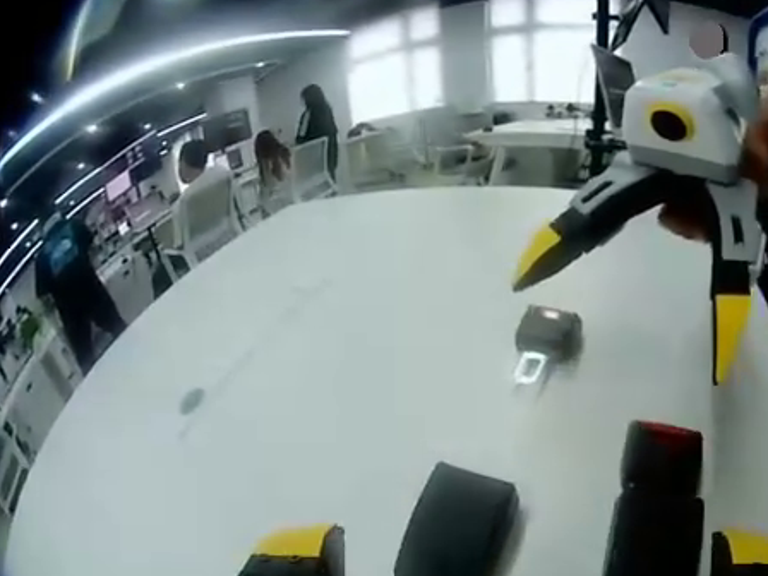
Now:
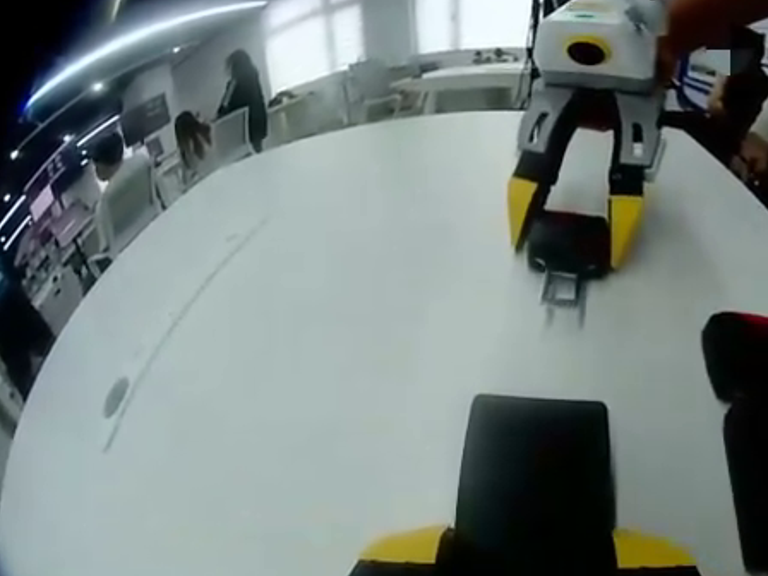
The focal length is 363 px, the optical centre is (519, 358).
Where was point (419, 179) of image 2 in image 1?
[456, 257]
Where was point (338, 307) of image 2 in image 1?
[370, 368]
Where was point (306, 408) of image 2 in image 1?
[333, 439]
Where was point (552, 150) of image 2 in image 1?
moved
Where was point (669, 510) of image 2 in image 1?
[557, 557]
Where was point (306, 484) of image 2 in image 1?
[323, 488]
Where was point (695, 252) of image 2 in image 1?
[670, 348]
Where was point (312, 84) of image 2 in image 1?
[391, 120]
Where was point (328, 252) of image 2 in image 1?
[371, 319]
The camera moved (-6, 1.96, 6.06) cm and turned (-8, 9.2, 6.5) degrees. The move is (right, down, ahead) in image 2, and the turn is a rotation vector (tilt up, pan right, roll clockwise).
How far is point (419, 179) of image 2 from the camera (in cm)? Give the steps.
Same point in image 1: (456, 257)
Lens distortion: too large to triangulate
Depth by eye ~ 35.6 cm
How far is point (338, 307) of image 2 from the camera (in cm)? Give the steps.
Same point in image 1: (370, 368)
Lens distortion: too large to triangulate
Depth by eye ~ 21.3 cm
